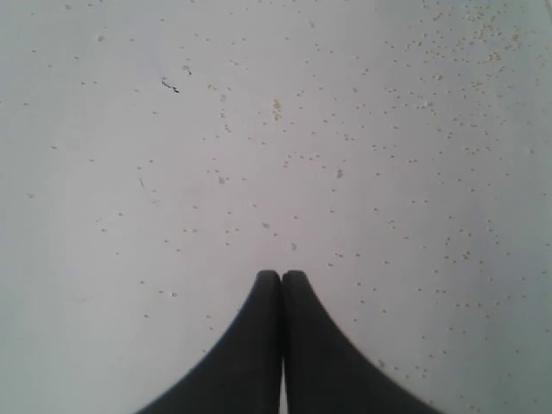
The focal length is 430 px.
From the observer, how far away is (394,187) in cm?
29.4

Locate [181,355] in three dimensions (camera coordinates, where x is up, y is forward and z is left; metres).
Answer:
(-0.092, 0.273, 0.059)

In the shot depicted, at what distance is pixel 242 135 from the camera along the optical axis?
0.292 m

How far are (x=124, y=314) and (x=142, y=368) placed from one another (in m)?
0.035

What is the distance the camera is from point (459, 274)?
29.0 centimetres

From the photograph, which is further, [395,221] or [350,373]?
[395,221]

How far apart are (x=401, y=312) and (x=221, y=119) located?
0.176 m

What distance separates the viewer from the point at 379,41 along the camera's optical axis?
0.308 metres

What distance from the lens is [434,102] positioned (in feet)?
0.998

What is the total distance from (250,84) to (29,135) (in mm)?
151

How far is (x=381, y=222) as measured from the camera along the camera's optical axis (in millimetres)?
291

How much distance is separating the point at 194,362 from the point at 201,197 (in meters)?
0.103

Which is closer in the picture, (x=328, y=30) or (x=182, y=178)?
(x=182, y=178)

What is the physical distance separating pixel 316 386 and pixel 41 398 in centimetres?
26.2

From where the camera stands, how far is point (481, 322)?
0.941 ft

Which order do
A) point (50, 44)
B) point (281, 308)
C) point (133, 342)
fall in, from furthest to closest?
point (50, 44), point (133, 342), point (281, 308)

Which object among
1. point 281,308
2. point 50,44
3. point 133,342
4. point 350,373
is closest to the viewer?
point 350,373

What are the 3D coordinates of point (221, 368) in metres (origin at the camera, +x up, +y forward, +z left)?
(-0.027, 0.073, 0.009)

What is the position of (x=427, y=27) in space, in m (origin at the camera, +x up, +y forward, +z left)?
(0.131, 0.311, -0.111)

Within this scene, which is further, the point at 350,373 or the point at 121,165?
the point at 121,165

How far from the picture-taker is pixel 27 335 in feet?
0.881

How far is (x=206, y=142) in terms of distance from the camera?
0.290m

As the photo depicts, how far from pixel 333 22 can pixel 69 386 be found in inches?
11.70
